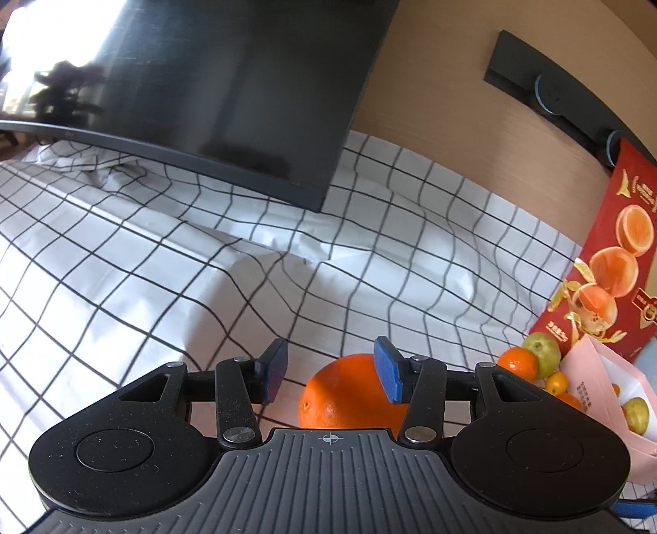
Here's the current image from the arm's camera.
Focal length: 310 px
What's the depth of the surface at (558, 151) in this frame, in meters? The camera is 0.331 meters from the surface at (558, 151).
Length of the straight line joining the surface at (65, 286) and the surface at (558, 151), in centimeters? The distance is about 58.2 centimeters.
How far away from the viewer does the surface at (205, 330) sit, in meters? 0.186 meters or so.
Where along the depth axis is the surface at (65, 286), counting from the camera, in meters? That's 0.164 meters.
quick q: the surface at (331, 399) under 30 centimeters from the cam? yes
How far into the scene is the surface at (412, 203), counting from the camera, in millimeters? Somewhere near 367 millimeters.
